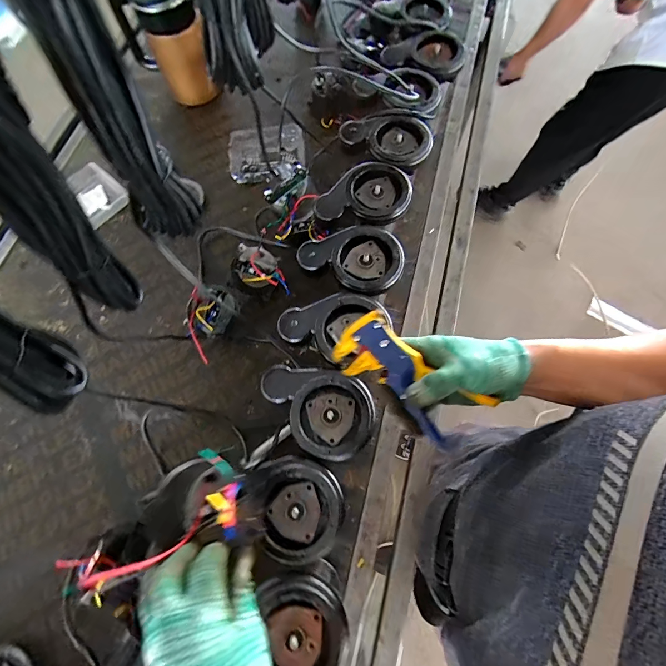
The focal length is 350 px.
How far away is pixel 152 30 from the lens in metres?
0.768

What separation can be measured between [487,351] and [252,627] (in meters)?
0.318

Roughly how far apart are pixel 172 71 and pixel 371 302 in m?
0.781

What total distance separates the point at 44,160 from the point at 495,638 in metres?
0.467

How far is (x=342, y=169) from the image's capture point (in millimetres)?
784

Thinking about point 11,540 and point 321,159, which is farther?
point 321,159

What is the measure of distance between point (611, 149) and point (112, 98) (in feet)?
7.173

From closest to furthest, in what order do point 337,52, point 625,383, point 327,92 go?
point 625,383, point 337,52, point 327,92

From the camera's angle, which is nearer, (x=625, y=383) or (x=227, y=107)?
(x=625, y=383)

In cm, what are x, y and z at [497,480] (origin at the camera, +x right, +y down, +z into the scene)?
(17.2, 15.4, 36.8)

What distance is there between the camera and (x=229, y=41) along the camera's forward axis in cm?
41.9

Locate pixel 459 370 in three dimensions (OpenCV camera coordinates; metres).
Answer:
(0.119, 0.035, 0.332)

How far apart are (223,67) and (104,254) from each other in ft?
0.966

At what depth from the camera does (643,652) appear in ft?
0.543

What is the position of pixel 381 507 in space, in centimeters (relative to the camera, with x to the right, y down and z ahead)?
(8.2, 29.6, 60.0)

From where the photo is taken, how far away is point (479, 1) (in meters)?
0.970

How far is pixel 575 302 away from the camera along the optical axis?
1556 millimetres

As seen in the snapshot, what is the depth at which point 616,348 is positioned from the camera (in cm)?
37.5

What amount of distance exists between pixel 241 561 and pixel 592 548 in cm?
27.3

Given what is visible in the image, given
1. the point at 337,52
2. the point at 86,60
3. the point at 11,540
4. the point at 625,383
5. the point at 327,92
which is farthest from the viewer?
the point at 327,92

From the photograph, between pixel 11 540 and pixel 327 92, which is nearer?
pixel 11 540

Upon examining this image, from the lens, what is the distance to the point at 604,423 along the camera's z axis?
268 millimetres

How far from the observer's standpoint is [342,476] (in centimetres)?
62.5
